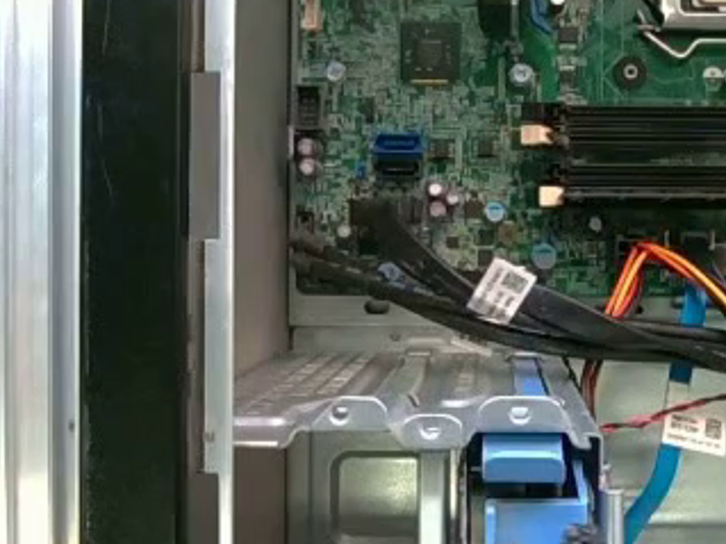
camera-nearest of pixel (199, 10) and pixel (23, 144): pixel (199, 10)
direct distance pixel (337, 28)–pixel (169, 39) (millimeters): 161
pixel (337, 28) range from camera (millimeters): 322
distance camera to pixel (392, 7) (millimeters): 319
